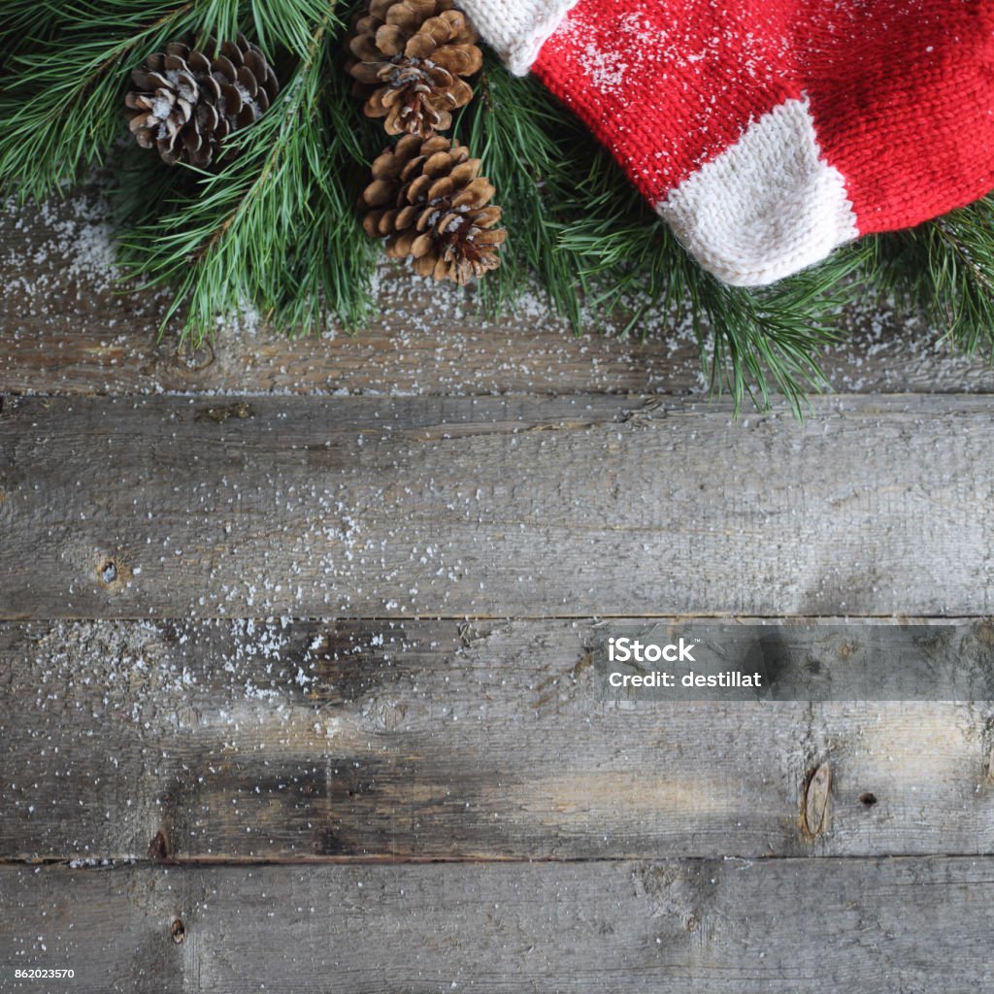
Euclidean the brown pine cone located at (x=198, y=98)–the pine branch located at (x=268, y=216): 45 millimeters
width of the pine branch located at (x=268, y=216) in scene: 92 millimeters
the brown pine cone located at (x=198, y=98) width: 40 millimeters
